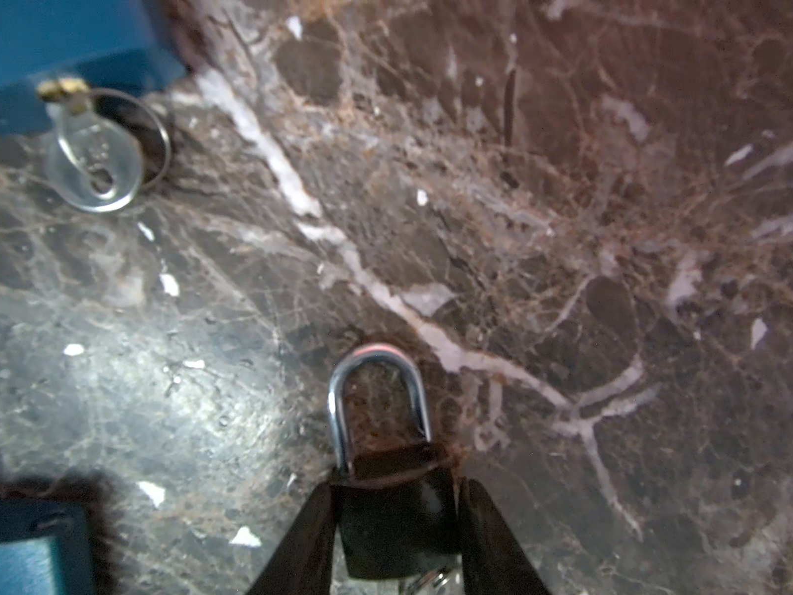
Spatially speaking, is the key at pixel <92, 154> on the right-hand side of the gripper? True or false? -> False.
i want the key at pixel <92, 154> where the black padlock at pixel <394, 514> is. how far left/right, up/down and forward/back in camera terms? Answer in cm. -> Right 6.2 cm, then down 7.9 cm, then forward 1.6 cm.
